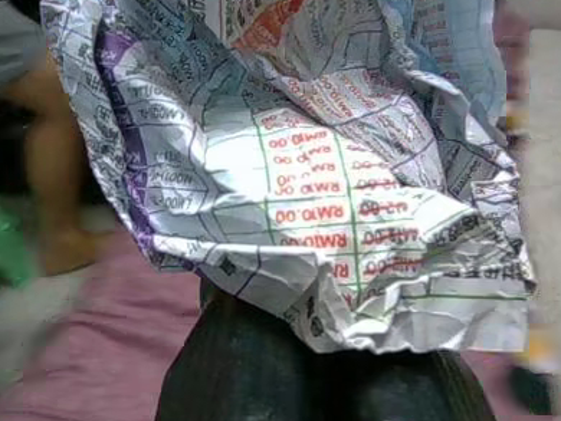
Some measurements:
How far does the spot at pixel <328, 226> sit from the spot at pixel <160, 196>? In mm, please. 22 mm
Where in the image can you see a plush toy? not in frame
How distant is the spot at pixel <42, 391> from the crumpled printed paper flyer at <298, 124>? In mm, please. 490 mm
